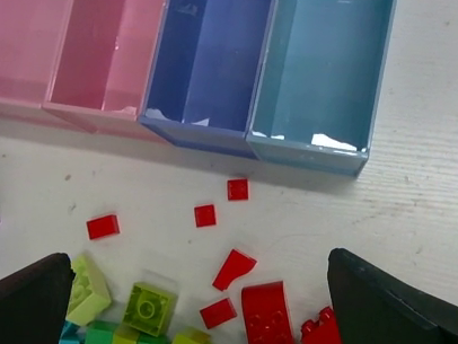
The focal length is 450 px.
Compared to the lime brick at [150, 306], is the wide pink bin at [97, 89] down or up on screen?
up
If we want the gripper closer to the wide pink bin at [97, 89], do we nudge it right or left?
left
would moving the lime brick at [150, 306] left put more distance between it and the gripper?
yes
